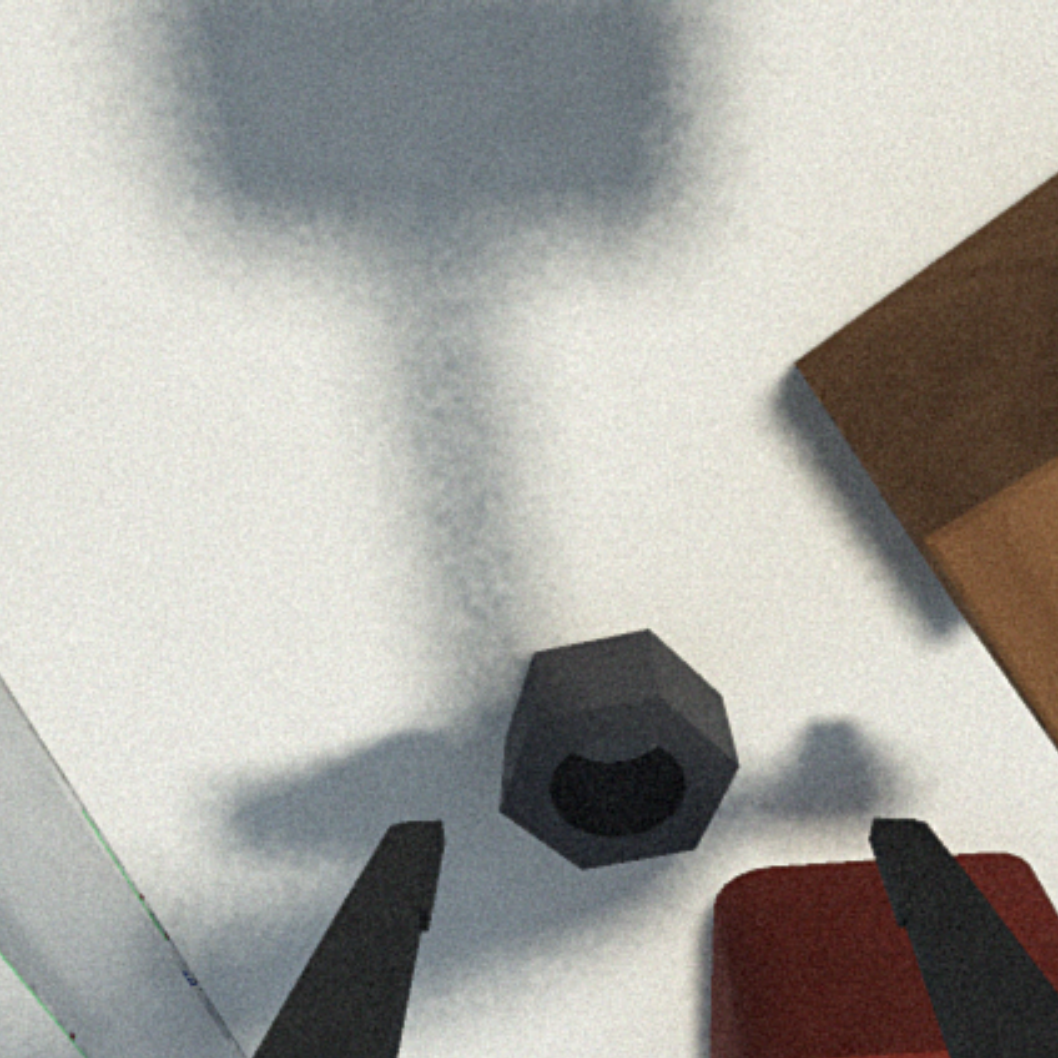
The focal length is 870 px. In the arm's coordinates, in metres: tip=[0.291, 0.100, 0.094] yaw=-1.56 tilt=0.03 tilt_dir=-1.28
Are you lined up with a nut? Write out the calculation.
Nut: pixel (617, 792)
Going straight down, the gripper lands at: (643, 710)
Error right in the picture ≈ -0.005 m
Error up in the picture ≈ -0.013 m
Picture right, in the arm's axes = (cos(yaw), sin(yaw)) = (cos(-1.56), sin(-1.56)) = (0.011, -1.000)
Picture up, in the arm's axes = (-sin(yaw), cos(yaw)) = (1.000, 0.011)
Move = error right × picture right + error up × picture up = -0.005 × (0.011, -1.000) + (-0.013) × (1.000, 0.011) = (-0.013, 0.005) m
Goal = tip + move = (0.291, 0.100) + (-0.013, 0.005) = (0.278, 0.105) m
Length of the move = √((-0.013)² + 0.005²) = 0.014 m
Lined up (within 0.02 m)? 0.014 < 0.02, so yes
